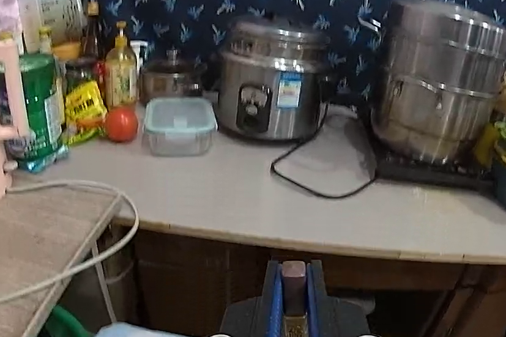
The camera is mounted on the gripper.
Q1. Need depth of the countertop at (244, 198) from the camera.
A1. about 64.2cm

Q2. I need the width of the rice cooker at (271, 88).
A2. about 22.6cm

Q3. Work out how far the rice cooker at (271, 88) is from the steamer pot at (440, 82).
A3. about 33.7cm

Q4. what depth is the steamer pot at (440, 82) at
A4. about 66.8cm

